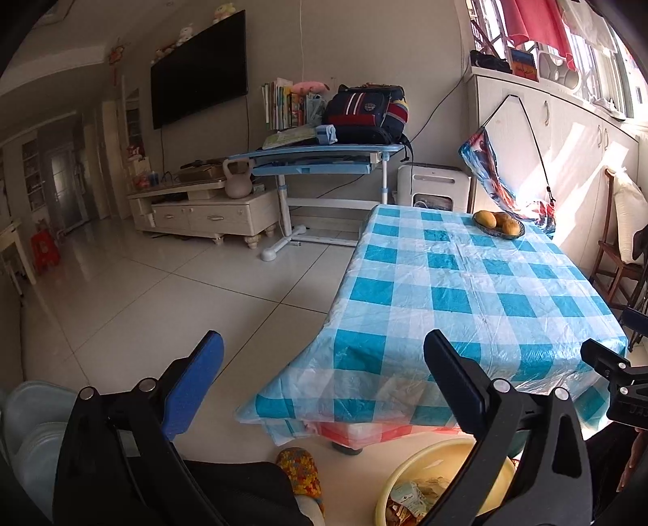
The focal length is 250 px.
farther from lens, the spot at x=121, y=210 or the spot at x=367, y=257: the spot at x=121, y=210
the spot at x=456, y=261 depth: 15.5 inches
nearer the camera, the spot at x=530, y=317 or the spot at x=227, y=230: the spot at x=530, y=317
